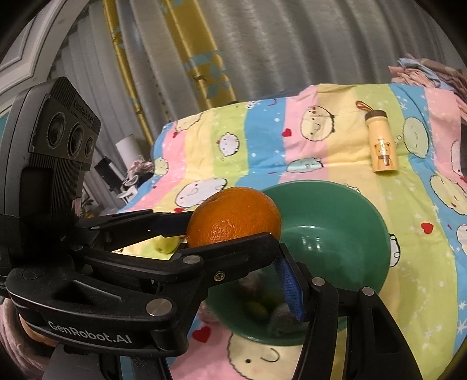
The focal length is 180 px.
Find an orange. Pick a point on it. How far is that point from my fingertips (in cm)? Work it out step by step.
Where the fingertips would meet: pixel (233, 249), depth ≈ 12.9 cm
Orange: pixel (234, 212), depth ≈ 10.0 cm
Forward = object depth - fingertip depth = 10.0 - 12.9 = -2.9 cm
Right of the fingertips ≈ 0.0 cm
Down from the fingertips ≈ -2.9 cm
Distance = √(forward² + right² + down²) = √((-2.9)² + 0.0² + (-2.9)²) = 4.1 cm
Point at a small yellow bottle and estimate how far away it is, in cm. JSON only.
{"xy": [381, 141], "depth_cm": 27.2}
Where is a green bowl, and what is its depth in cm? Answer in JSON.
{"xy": [333, 230], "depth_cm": 22.1}
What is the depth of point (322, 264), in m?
0.206
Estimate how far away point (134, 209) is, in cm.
56.7
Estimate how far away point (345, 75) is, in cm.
58.7
